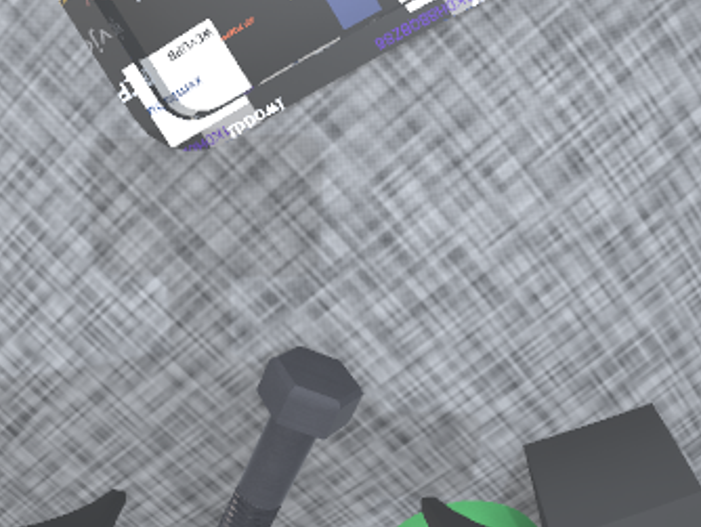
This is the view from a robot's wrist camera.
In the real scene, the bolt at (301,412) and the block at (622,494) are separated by 95 mm, point to point.
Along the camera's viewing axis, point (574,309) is 208 mm out.
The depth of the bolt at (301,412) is 191 mm.
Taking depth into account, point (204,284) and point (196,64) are 64 mm apart.
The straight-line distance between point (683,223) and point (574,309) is 42 mm.
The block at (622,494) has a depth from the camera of 190 mm.
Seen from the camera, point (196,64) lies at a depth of 178 mm.
